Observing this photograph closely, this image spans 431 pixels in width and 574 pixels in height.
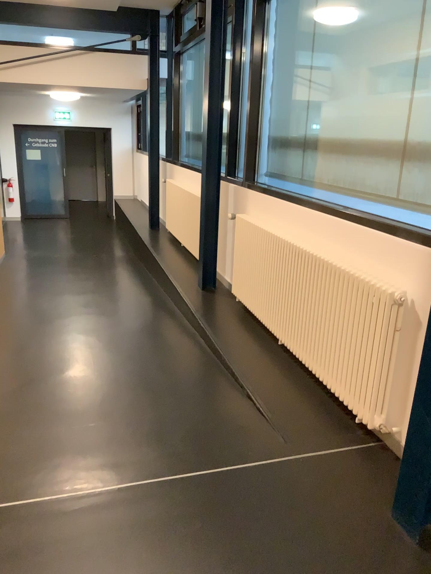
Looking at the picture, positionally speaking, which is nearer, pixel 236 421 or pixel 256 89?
pixel 236 421

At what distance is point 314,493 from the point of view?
2.14 metres

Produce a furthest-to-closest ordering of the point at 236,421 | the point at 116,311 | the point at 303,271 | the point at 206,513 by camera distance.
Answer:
the point at 116,311 > the point at 303,271 > the point at 236,421 > the point at 206,513

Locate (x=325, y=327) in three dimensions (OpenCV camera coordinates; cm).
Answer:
(65, 28, 283)

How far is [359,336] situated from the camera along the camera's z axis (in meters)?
2.50

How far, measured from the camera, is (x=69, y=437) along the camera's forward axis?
98.2 inches

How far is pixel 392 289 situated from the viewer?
2.29 metres

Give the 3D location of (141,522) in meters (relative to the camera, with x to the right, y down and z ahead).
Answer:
(-0.30, 0.98, 1.93)

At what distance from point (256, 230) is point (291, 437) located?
5.97ft

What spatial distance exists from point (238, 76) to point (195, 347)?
243cm

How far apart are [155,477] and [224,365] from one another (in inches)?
50.9

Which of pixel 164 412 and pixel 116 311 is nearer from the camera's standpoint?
pixel 164 412

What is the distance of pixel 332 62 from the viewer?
322 cm

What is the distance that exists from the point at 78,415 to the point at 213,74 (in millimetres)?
3220

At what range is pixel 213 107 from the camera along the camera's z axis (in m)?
4.43

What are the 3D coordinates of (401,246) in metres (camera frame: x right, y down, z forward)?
(0.90, -0.16, 2.31)

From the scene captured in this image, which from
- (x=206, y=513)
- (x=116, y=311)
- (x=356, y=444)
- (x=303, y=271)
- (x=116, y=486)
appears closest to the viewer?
(x=206, y=513)

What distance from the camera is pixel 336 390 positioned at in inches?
106

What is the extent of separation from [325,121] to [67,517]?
286 cm

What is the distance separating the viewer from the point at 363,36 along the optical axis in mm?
2861

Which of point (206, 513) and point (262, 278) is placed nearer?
point (206, 513)

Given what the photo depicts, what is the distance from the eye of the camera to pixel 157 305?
4.93 meters

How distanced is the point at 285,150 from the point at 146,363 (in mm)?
2064
